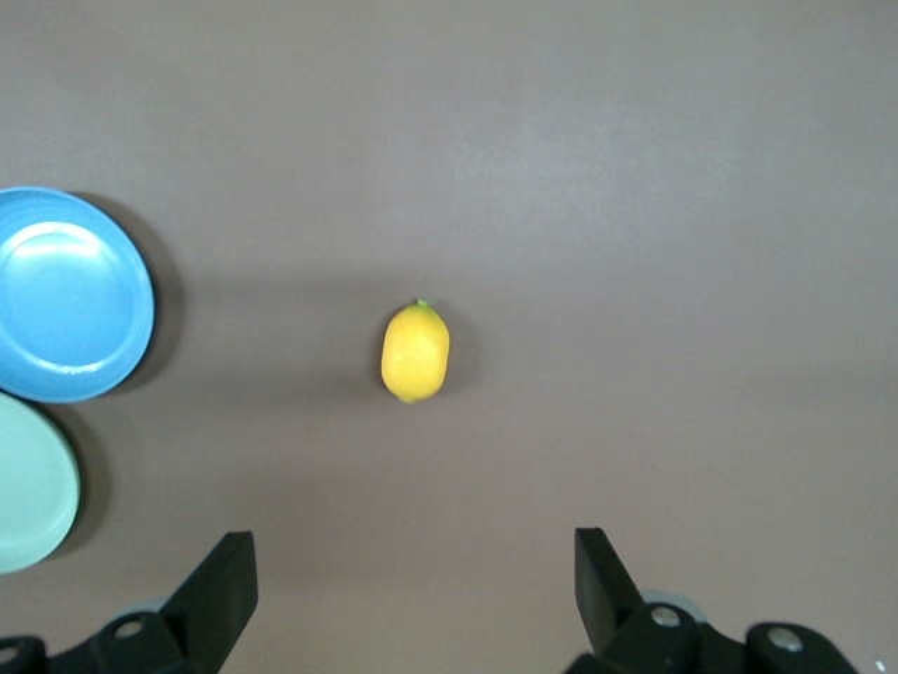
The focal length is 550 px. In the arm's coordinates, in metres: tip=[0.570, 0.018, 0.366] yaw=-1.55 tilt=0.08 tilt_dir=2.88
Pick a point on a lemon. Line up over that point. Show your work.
Lemon: at (416, 343)
Spot straight below the gripper: (444, 337)
Gap right in the picture ≈ -0.024 m
Gap up in the picture ≈ -0.003 m
Picture right, in the arm's axes = (cos(yaw), sin(yaw)) = (cos(-1.55), sin(-1.55)) = (0.021, -1.000)
Picture up, in the arm's axes = (-sin(yaw), cos(yaw)) = (1.000, 0.021)
Move = gap right × picture right + gap up × picture up = -0.024 × (0.021, -1.000) + (-0.003) × (1.000, 0.021) = (-0.004, 0.024) m
New position = tip + move = (0.570, 0.018) + (-0.004, 0.024) = (0.566, 0.042) m
Length of the move = √((-0.004)² + 0.024²) = 0.024 m
Lined up already (within 0.02 m)? 0.024 ≥ 0.02, so no
